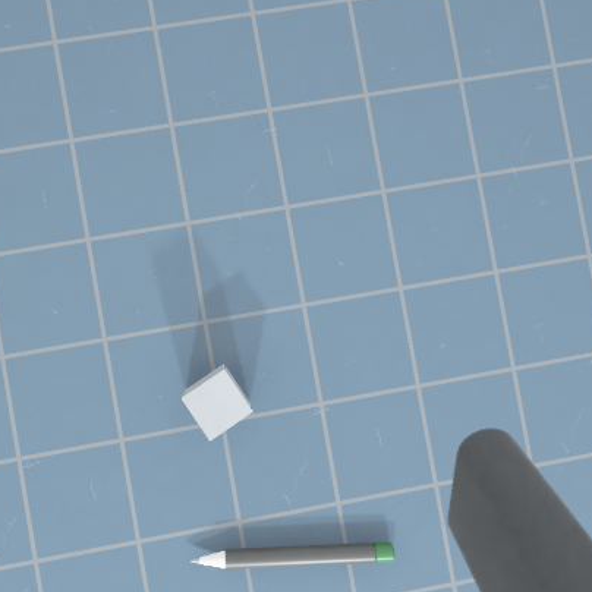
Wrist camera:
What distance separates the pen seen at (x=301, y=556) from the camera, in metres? approximately 0.307 metres
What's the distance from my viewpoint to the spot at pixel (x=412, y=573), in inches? approximately 12.8 inches
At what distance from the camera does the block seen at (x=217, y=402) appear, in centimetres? approximately 28.0 centimetres
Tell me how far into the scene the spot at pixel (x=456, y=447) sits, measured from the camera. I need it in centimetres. approximately 33.0 centimetres
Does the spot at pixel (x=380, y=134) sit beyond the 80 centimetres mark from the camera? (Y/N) N
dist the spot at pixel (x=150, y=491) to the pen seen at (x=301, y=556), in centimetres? approximately 8.6 centimetres
